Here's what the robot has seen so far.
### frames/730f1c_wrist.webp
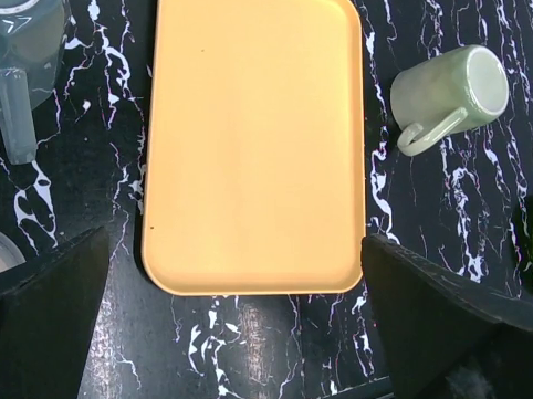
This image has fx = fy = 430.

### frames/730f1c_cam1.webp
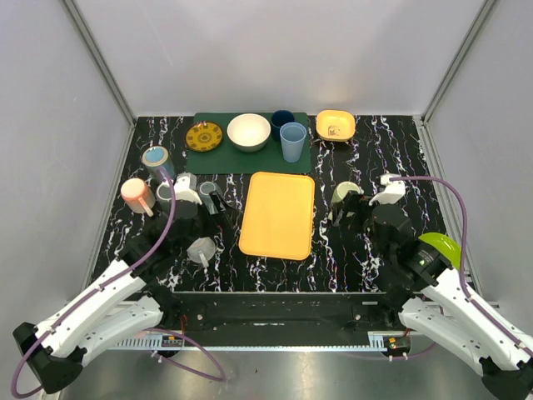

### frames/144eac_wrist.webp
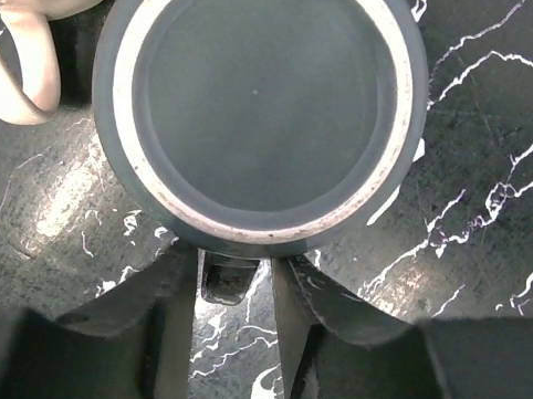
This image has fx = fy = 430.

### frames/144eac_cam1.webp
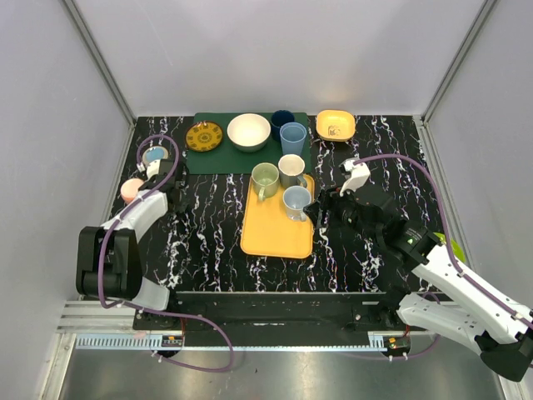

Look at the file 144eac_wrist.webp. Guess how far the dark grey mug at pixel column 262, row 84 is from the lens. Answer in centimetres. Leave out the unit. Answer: 10.7
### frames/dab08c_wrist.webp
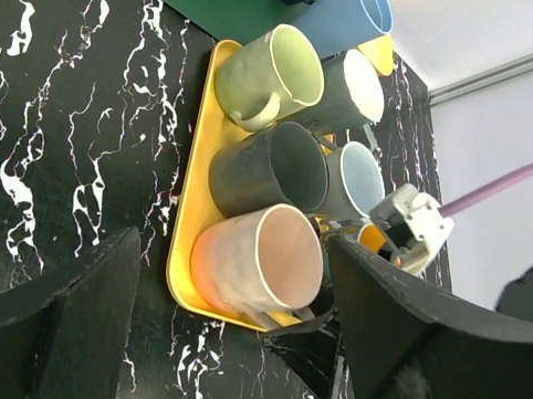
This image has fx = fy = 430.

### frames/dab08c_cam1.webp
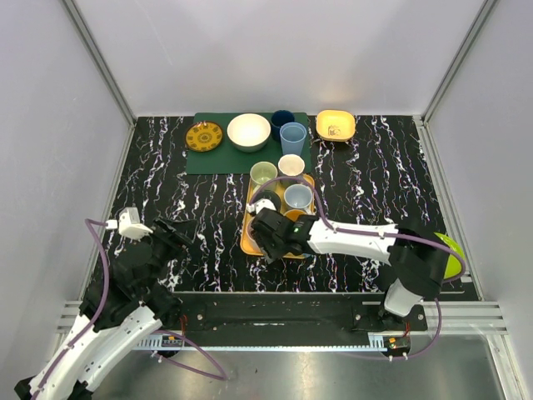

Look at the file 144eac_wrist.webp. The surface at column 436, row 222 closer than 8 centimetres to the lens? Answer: No.
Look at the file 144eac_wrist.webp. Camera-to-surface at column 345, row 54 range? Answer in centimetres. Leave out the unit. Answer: 10.7
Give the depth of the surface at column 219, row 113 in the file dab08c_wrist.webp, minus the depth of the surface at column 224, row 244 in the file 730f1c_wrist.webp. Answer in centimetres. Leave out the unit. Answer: 10.2
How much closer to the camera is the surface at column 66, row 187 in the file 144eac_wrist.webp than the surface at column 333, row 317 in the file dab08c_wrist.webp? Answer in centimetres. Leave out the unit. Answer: 11.6
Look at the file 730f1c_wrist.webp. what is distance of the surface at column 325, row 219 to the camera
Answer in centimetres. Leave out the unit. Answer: 41.7
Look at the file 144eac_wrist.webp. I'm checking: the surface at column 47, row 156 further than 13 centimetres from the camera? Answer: Yes.
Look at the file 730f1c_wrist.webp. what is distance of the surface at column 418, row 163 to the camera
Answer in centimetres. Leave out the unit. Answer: 50.4
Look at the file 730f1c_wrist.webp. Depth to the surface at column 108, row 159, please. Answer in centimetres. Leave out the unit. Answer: 31.5
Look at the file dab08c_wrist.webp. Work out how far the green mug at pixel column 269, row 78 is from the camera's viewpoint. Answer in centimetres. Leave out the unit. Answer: 41.0
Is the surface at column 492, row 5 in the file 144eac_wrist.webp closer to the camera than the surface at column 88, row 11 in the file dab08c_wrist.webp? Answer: Yes.
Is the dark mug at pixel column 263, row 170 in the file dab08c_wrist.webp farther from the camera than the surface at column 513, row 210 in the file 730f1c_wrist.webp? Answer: No.
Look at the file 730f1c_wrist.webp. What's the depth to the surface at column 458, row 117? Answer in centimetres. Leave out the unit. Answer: 43.1
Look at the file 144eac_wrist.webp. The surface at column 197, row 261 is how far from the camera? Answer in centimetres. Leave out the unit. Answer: 12.4
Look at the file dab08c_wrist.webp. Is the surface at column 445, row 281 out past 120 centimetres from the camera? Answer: No.
